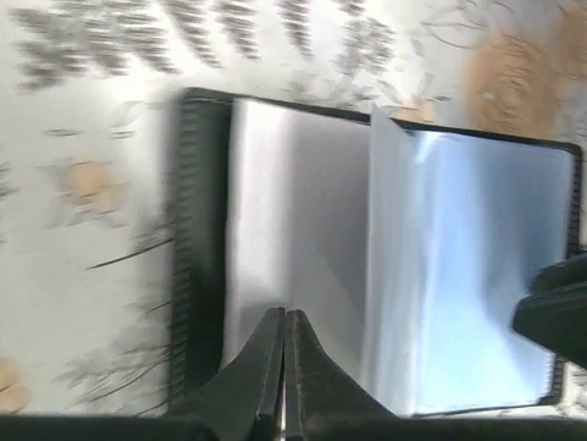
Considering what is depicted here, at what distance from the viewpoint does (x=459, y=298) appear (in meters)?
0.187

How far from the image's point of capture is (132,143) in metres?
0.154

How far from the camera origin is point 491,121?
195mm

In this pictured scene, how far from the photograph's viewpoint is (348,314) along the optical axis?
0.178 meters

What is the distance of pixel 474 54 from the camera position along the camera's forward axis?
7.56 inches

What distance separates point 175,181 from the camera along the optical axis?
0.158 metres

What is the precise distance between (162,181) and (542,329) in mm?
129

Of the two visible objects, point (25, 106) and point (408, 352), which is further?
point (408, 352)

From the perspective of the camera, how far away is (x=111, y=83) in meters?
0.152

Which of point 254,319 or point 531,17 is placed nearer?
point 254,319

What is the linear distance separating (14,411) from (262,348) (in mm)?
85

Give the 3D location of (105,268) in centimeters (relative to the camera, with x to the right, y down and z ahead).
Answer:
(-5.5, 1.4, 15.2)

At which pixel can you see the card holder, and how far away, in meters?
[482,273], 0.190 meters

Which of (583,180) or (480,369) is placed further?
(583,180)

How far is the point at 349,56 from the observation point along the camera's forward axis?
0.176 meters

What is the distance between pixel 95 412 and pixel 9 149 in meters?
0.079

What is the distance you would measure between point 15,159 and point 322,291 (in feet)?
0.328

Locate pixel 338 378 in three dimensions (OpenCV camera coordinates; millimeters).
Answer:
(8, 29, 93)
